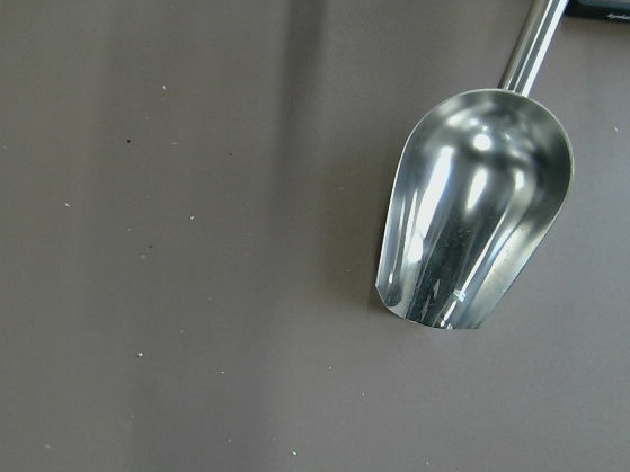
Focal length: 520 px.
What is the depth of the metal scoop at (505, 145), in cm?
29.2
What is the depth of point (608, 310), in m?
0.331
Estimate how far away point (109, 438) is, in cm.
34.0
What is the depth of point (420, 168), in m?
0.311
